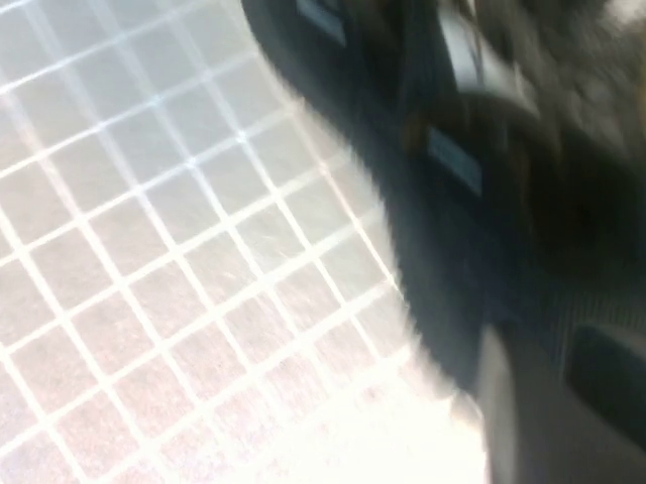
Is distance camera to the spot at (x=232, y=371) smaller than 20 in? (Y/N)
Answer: Y
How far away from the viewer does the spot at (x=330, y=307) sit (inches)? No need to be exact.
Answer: I'd say 17 in.
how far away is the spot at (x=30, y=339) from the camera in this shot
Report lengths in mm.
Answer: Maybe 371 mm.
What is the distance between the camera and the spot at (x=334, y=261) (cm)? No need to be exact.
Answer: Its depth is about 42 cm.
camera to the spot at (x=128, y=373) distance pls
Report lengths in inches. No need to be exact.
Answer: It's 15 in away.
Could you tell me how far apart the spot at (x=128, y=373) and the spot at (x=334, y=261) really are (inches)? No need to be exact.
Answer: Around 6 in, point to point.
